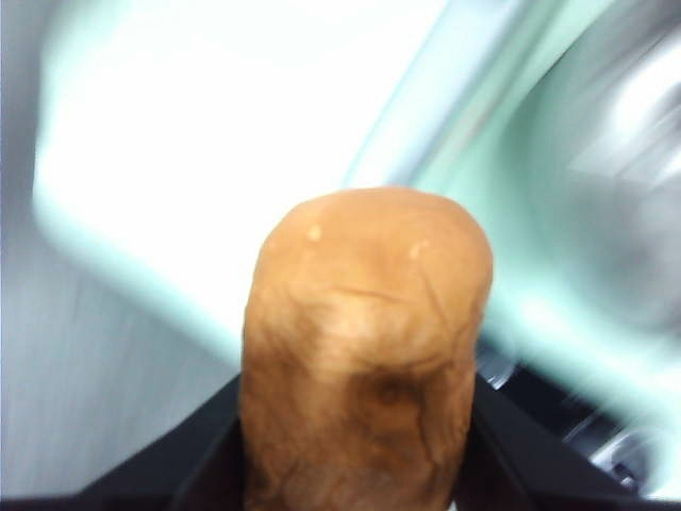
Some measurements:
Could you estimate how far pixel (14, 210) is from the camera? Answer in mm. 295
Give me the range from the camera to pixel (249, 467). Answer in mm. 87
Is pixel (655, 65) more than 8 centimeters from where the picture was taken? yes
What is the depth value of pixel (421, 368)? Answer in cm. 7.5
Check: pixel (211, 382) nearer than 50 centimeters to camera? yes
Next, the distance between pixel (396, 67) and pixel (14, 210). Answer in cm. 25.3
